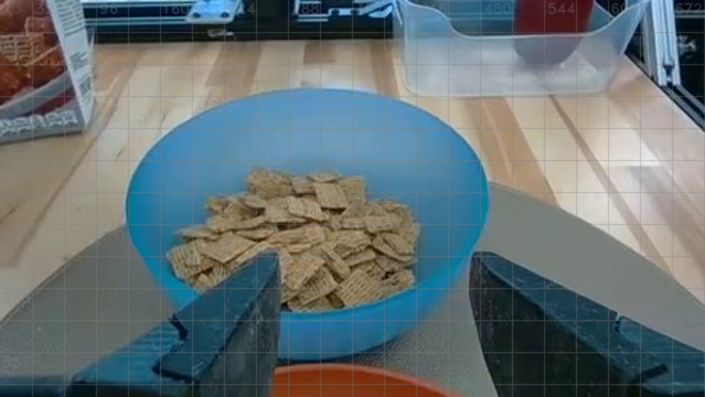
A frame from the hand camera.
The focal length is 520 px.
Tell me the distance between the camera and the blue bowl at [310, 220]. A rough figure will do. 281 mm
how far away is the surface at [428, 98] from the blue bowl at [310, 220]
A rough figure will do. 214 mm
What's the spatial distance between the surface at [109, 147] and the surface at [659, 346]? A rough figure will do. 396 mm
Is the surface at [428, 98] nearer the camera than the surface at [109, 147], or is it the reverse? The surface at [109, 147]
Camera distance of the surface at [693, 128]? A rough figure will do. 414 mm
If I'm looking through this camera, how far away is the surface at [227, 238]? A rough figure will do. 267 mm
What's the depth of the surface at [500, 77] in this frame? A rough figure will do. 441 mm
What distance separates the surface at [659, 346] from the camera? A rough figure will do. 67 mm
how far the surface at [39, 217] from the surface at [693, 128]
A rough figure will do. 484 mm
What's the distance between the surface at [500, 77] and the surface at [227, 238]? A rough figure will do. 285 mm
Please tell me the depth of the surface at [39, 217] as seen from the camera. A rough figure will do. 325 mm
